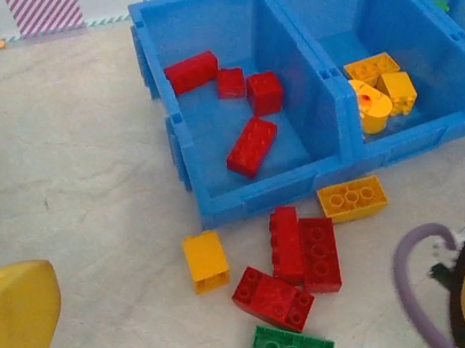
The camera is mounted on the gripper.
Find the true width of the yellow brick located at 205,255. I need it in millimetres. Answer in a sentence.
A grasp on the yellow brick located at 205,255 requires a jaw opening of about 31 mm.
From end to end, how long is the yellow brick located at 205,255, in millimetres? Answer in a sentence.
The length of the yellow brick located at 205,255 is about 48 mm.
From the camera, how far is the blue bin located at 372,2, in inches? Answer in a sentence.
Along the camera's viewing axis, the blue bin located at 372,2 is 22.2 in out.
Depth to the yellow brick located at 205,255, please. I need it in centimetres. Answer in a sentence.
Measured from the camera, the yellow brick located at 205,255 is 38.6 cm away.
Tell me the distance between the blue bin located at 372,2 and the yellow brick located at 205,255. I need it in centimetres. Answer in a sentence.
Between the blue bin located at 372,2 and the yellow brick located at 205,255, the distance is 37.0 cm.
